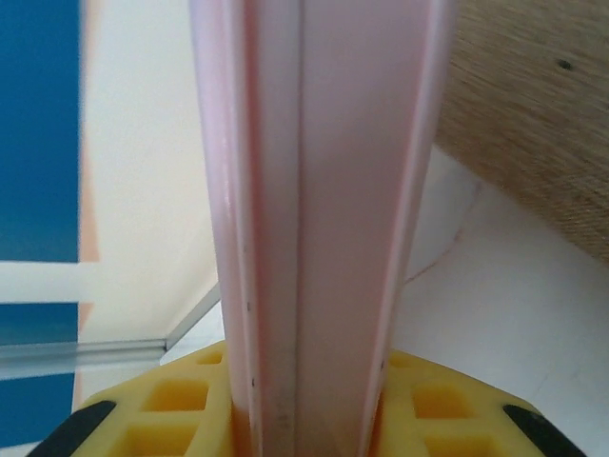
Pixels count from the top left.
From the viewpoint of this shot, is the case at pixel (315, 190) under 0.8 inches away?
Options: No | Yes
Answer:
No
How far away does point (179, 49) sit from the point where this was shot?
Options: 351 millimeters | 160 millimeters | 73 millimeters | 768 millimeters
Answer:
160 millimeters
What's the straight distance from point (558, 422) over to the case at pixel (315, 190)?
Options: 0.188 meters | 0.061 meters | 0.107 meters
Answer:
0.107 meters
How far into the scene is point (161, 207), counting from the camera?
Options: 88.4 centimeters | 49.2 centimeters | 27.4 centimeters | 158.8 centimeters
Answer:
27.4 centimeters
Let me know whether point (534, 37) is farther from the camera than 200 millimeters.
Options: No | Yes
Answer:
No
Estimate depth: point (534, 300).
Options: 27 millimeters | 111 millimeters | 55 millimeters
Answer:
111 millimeters
